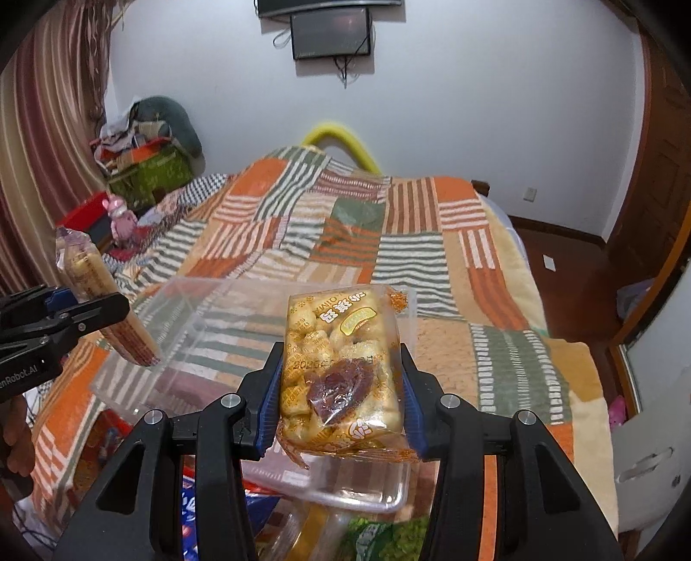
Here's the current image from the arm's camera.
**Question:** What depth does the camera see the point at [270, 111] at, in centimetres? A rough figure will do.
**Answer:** About 126cm

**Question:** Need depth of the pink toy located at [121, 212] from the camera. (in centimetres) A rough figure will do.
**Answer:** About 78cm

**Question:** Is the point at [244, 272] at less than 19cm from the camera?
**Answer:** Nope

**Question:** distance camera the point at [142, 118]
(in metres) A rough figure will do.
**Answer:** About 1.12m

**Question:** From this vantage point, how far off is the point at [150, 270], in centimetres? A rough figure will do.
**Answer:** About 48cm

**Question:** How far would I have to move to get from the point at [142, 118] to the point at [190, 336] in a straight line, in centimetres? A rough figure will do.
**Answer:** About 180cm

